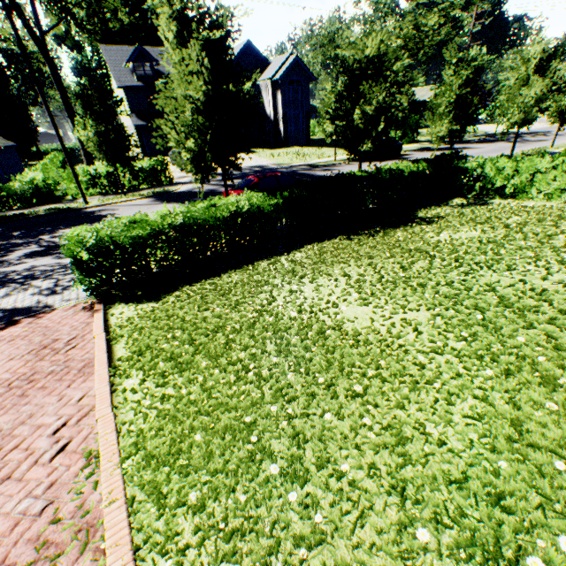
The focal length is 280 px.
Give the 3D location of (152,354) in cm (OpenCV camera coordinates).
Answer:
(-220, 120, 478)

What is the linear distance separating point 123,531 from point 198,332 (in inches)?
114

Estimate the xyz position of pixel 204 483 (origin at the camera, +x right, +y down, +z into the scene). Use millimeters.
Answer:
(-757, 1937, 2736)

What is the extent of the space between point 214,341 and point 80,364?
2.35 meters

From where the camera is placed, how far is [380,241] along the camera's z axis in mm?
8320

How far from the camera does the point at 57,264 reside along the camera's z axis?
9672 millimetres

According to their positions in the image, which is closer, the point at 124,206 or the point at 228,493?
the point at 228,493

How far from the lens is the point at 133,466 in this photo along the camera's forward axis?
9.92ft

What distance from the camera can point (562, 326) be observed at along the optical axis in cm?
368

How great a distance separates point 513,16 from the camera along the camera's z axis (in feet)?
256

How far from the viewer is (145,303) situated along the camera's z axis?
6938 millimetres

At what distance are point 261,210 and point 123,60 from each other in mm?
34997

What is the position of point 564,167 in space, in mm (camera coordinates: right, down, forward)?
(9378, -3842, 9422)

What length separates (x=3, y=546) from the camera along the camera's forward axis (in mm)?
2486

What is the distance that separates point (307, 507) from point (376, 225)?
9.09m

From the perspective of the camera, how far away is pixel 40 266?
965cm

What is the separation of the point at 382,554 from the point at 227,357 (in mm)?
2894

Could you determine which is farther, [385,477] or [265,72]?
[265,72]

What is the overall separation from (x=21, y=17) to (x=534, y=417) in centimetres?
2892

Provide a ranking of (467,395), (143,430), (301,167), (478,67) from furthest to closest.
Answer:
(301,167) > (478,67) > (143,430) > (467,395)

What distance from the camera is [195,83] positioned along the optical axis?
8.07m

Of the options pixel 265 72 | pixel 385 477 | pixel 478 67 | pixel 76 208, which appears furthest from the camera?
pixel 265 72

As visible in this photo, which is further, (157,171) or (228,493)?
(157,171)
